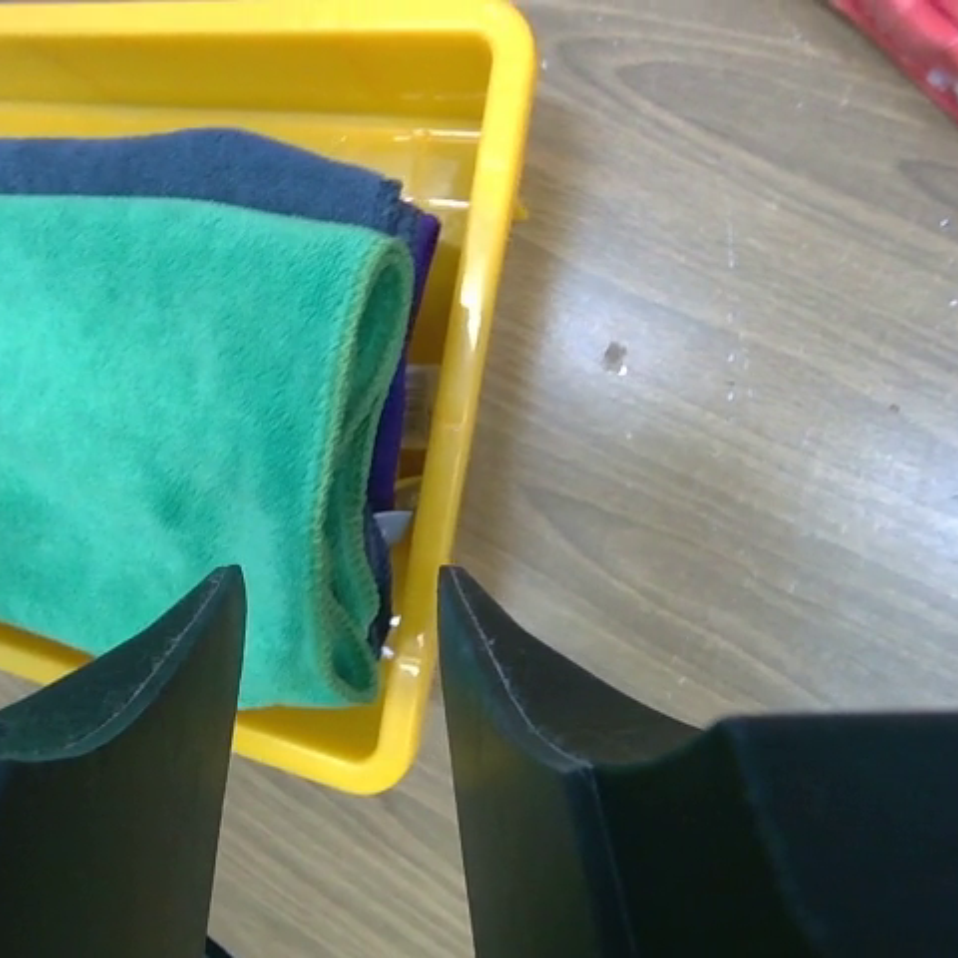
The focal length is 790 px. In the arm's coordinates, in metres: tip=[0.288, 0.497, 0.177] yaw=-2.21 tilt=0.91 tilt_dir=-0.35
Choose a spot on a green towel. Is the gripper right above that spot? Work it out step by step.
Green towel: at (20, 410)
Going straight down, the gripper lands at: (459, 544)
Gap right in the image: about -0.115 m
Gap up in the image: about 0.041 m
Image right, in the arm's axes = (cos(yaw), sin(yaw)) = (cos(-2.21), sin(-2.21)) = (-0.597, -0.803)
Image up, in the arm's axes = (-sin(yaw), cos(yaw)) = (0.803, -0.597)
Move = gap right * image right + gap up * image up = -0.115 * (-0.597, -0.803) + 0.041 * (0.803, -0.597) = (0.102, 0.068) m
Goal = tip + move = (0.288, 0.497) + (0.102, 0.068) = (0.390, 0.565) m
Length of the move = sqrt(0.102^2 + 0.068^2) = 0.123 m
Lined up (within 0.02 m)? 0.123 >= 0.02, so no
